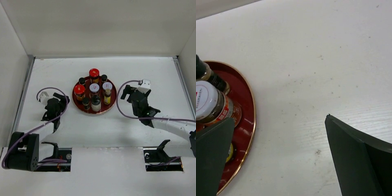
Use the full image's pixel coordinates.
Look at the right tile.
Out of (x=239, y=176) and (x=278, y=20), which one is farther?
(x=278, y=20)

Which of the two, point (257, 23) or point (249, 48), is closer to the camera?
point (249, 48)

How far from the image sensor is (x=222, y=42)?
410 mm

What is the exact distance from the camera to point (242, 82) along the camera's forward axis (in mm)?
334

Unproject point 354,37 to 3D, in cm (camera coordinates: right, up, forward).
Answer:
(12.7, 12.8, 34.6)

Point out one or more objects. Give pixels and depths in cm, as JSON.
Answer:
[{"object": "white-lidded jar", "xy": [198, 100], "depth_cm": 22.6}]

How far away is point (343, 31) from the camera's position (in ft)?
1.173

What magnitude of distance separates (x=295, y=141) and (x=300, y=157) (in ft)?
0.088

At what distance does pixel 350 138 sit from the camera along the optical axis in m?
0.094

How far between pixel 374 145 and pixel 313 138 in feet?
0.663

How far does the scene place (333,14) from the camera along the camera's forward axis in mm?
383

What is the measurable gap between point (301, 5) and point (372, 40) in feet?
0.662

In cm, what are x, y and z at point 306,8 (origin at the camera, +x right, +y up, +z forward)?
(3.1, 22.7, 40.8)

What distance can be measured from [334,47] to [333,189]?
0.266 meters

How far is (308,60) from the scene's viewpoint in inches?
13.45

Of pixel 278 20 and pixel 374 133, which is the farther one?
pixel 278 20

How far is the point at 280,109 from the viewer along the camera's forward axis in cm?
30.7

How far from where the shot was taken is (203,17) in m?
0.476
